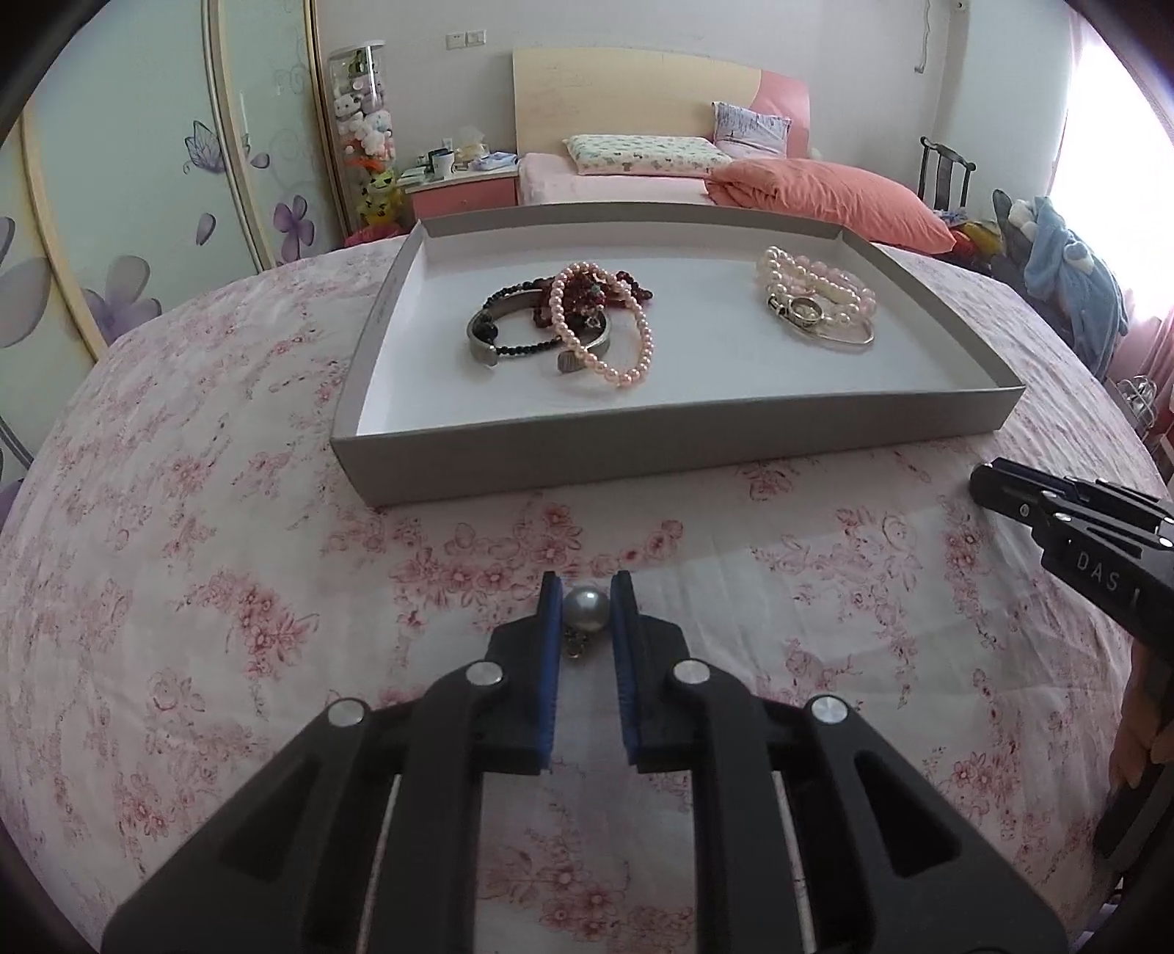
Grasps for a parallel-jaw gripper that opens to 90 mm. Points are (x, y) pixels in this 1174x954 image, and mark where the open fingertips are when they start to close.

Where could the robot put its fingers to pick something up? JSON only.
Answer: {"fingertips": [[509, 337], [684, 324]]}

